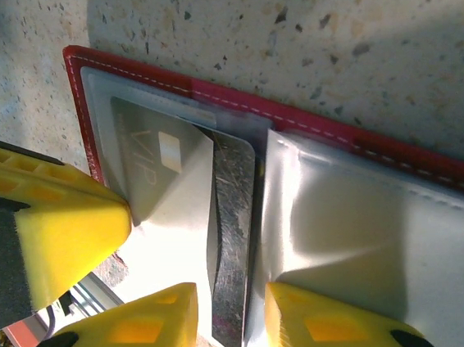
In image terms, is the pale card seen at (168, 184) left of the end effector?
yes
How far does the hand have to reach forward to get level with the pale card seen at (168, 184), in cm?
2.4
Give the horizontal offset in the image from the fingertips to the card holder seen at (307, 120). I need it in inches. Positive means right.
+0.6
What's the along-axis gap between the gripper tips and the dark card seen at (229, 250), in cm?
0.9
